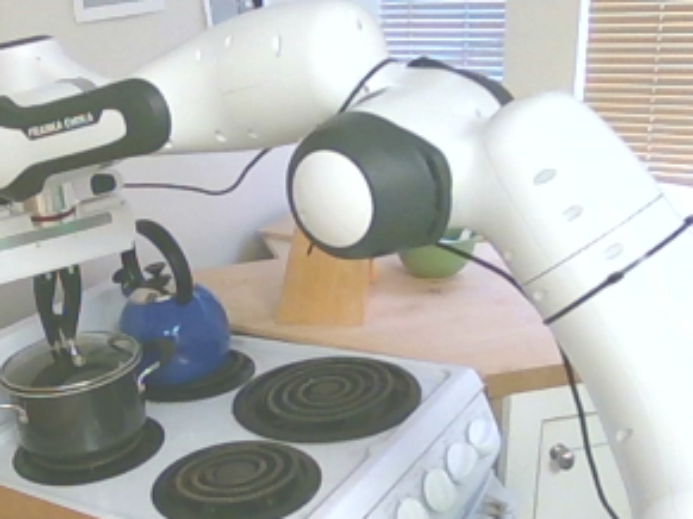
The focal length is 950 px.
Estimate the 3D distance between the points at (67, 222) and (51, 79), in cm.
17.8
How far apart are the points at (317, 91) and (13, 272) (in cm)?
48.5
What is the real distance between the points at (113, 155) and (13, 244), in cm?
28.4
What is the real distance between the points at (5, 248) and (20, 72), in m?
0.193
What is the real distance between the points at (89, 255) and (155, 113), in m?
0.358
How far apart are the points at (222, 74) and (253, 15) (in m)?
0.052
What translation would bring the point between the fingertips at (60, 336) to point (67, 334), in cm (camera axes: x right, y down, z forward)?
1.0, -0.3, -1.0
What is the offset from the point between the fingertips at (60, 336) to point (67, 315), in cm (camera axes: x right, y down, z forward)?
1.2, -2.5, -2.0
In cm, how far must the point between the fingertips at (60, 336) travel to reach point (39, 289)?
7.7
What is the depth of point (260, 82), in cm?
72.0
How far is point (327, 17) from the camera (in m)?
0.692
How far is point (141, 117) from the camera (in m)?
0.775
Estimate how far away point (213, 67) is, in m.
0.753
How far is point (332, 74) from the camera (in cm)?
69.2
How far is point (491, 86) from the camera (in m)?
0.725
